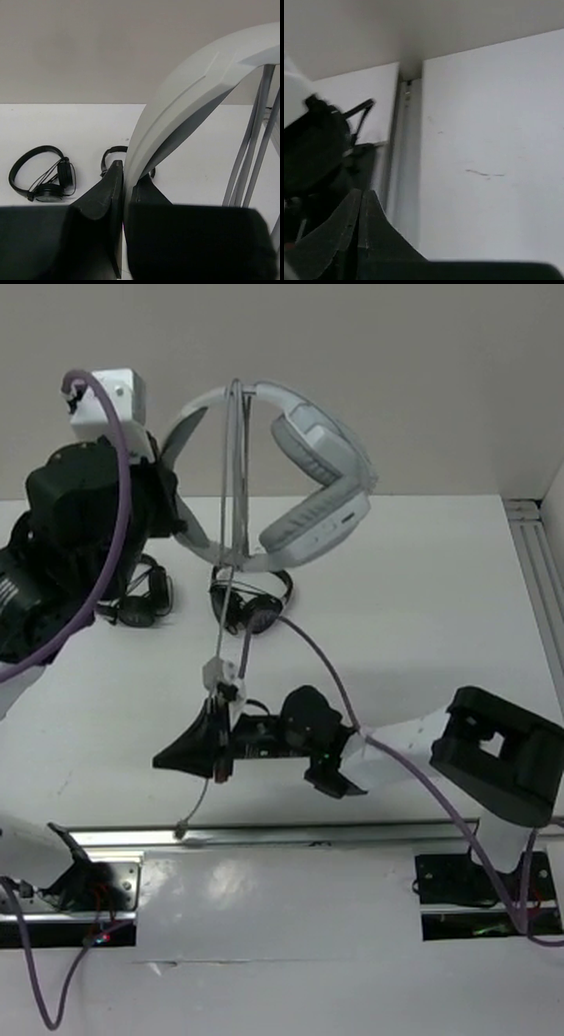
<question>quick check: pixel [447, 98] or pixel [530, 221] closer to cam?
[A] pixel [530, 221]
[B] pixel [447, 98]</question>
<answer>[A] pixel [530, 221]</answer>
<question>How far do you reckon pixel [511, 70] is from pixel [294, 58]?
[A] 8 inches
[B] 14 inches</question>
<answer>[B] 14 inches</answer>
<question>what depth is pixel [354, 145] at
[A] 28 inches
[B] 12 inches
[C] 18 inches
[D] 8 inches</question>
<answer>[C] 18 inches</answer>
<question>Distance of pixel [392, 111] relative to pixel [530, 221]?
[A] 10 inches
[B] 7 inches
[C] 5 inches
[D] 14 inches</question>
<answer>[A] 10 inches</answer>
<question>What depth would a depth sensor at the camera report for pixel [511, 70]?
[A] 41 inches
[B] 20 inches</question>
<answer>[B] 20 inches</answer>
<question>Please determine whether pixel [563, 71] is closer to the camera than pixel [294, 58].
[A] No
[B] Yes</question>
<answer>[B] Yes</answer>
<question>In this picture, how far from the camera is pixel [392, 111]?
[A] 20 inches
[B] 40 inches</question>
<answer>[A] 20 inches</answer>
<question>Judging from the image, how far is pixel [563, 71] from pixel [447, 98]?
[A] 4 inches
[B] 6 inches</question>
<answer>[B] 6 inches</answer>
